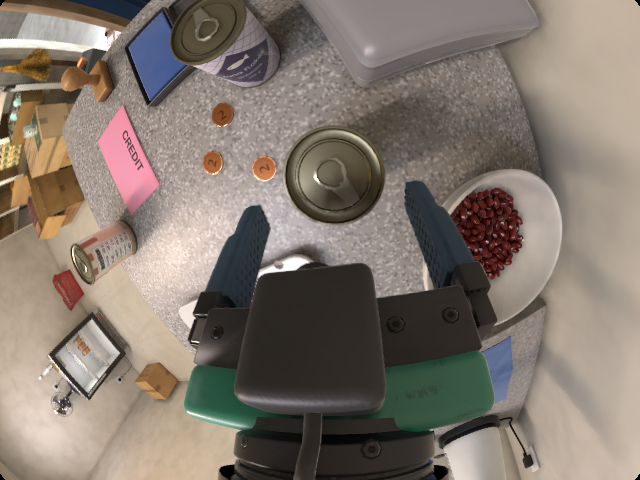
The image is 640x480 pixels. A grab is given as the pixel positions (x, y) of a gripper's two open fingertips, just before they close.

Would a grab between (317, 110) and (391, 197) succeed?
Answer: Yes

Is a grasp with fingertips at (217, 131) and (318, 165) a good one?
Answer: No

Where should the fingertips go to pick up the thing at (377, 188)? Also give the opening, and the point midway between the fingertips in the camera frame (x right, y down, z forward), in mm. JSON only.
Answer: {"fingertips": [[280, 153], [390, 192]], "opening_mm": 79, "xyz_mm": [10, -46, 154]}

